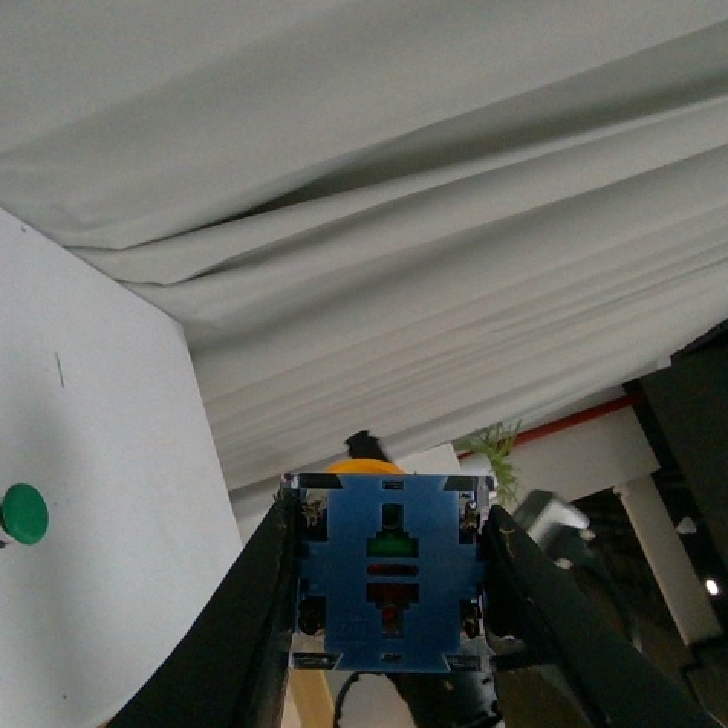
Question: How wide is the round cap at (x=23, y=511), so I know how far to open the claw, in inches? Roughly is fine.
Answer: Approx. 1in.

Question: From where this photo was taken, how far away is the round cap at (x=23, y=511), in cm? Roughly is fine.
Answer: Approx. 37cm.

